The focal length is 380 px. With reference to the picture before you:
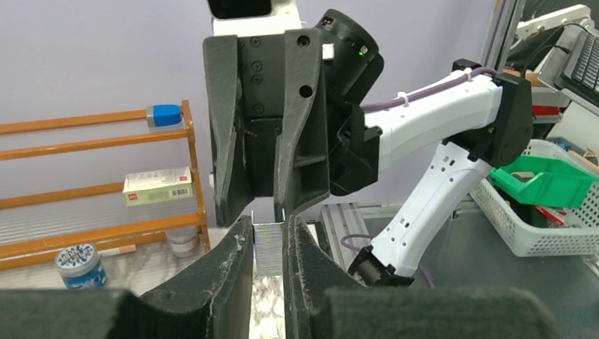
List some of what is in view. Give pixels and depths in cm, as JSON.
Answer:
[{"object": "small carton", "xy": [159, 186], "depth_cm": 62.0}, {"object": "blue-capped jar", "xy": [81, 265], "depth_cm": 60.2}]

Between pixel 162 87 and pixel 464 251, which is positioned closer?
pixel 162 87

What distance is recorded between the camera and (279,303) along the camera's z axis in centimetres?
65.7

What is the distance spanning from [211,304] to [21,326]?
1.38 inches

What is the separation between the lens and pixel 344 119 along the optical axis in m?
0.332

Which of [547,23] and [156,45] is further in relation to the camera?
[547,23]

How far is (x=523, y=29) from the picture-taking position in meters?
0.683

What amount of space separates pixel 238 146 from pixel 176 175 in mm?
483

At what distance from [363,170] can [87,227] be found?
1.793 feet

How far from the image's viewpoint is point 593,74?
60.5 cm

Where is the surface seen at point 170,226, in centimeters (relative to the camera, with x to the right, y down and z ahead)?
(-20.5, 9.1, 58.9)

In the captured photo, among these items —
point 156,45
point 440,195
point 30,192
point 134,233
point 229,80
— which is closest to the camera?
point 229,80

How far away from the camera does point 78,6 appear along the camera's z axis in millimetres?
593

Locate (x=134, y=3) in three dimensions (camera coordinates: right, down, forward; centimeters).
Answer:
(-26.9, -27.0, 60.4)

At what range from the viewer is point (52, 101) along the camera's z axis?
2.169 feet

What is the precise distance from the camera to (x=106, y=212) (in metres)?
0.651

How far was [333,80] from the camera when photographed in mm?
307

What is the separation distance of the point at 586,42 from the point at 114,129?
2.871ft
